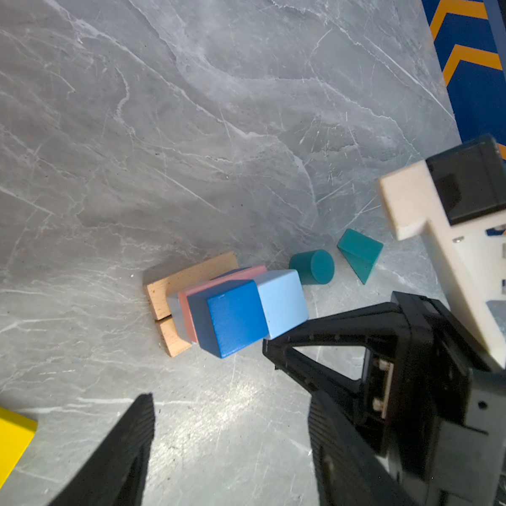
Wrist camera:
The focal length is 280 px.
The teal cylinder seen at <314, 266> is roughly 28 millimetres across.
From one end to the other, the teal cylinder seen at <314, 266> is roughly 42 millimetres.
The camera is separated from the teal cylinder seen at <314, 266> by 253 millimetres.
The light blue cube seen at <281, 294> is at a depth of 158 millimetres.
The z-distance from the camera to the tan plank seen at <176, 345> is 204 millimetres.
